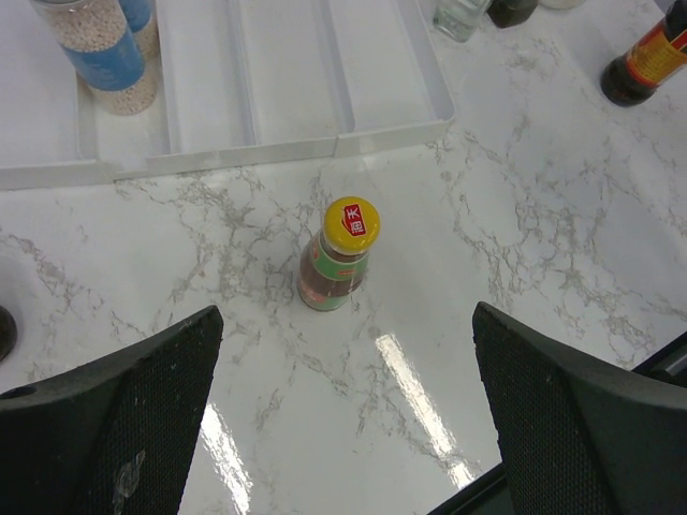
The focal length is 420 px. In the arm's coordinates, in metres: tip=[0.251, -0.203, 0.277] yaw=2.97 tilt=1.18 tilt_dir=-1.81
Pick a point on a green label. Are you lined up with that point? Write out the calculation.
Green label: at (337, 270)
Spot straight below the gripper: (308, 358)
Offset right in the image ≈ 0.012 m
Offset up in the image ≈ 0.048 m
Image right, in the arm's axes = (cos(yaw), sin(yaw)) = (cos(2.97), sin(2.97)) = (-0.985, 0.171)
Image up, in the arm's axes = (-sin(yaw), cos(yaw)) = (-0.171, -0.985)
Move = offset right × image right + offset up × image up = 0.012 × (-0.985, 0.171) + 0.048 × (-0.171, -0.985) = (-0.020, -0.045) m
Target = tip + move = (0.251, -0.203) + (-0.020, -0.045) = (0.231, -0.248) m
Length of the move = √((-0.020)² + (-0.045)²) = 0.049 m
Lined up (within 0.02 m)? 0.049 ≥ 0.02, so no
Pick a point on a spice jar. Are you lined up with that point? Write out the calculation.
Spice jar: at (91, 31)
Spot straight below the gripper: (308, 358)
Offset right in the image ≈ -0.185 m
Offset up in the image ≈ 0.247 m
Image right, in the arm's axes = (cos(yaw), sin(yaw)) = (cos(2.97), sin(2.97)) = (-0.985, 0.171)
Image up, in the arm's axes = (-sin(yaw), cos(yaw)) = (-0.171, -0.985)
Move = offset right × image right + offset up × image up = -0.185 × (-0.985, 0.171) + 0.247 × (-0.171, -0.985) = (0.140, -0.275) m
Target = tip + move = (0.251, -0.203) + (0.140, -0.275) = (0.391, -0.478) m
Length of the move = √(0.140² + (-0.275)²) = 0.309 m
Lined up (within 0.02 m)? 0.309 ≥ 0.02, so no
